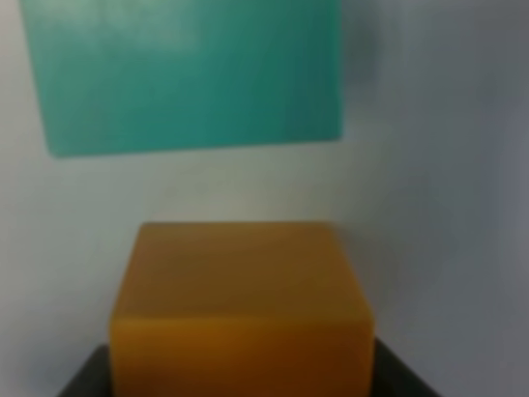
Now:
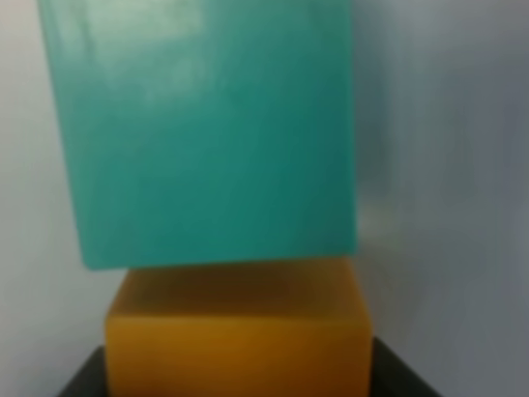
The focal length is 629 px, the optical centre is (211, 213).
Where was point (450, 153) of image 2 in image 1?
[427, 59]
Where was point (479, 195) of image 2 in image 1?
[454, 103]
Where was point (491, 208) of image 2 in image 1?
[465, 117]
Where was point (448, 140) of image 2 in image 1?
[426, 45]
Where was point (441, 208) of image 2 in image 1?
[416, 117]
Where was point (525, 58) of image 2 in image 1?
out of view
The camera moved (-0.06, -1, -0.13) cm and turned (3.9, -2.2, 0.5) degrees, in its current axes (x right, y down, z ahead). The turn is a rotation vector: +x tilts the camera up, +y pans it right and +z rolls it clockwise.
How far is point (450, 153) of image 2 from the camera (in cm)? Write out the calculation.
Same point in image 1: (427, 59)
Lens distortion: small
Without the rotation = (427, 59) rotated by (-3.9, 2.2, -0.5) degrees = (450, 100)
Disparity in y = 100 - 153 = -53 px
Pixels from centre = 100 - 213 = -113 px
Depth = (focal length × move down - pixels from centre × move ahead) / disparity = (629 × (-1) - (-113) × (-0.13)) / (-53) = (-629 - 14.69) / (-53) = -643.69 / (-53) = 12.1 cm
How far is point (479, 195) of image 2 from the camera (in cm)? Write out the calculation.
Same point in image 1: (454, 103)
Lens distortion: small
Without the rotation = (454, 103) rotated by (-3.9, 2.2, -0.5) degrees = (479, 143)
Disparity in y = 143 - 195 = -52 px
Pixels from centre = 143 - 213 = -70 px
Depth = (focal length × move down - pixels from centre × move ahead) / disparity = (629 × (-1) - (-70) × (-0.13)) / (-52) = (-629 - 9.1) / (-52) = -638.1 / (-52) = 12.3 cm
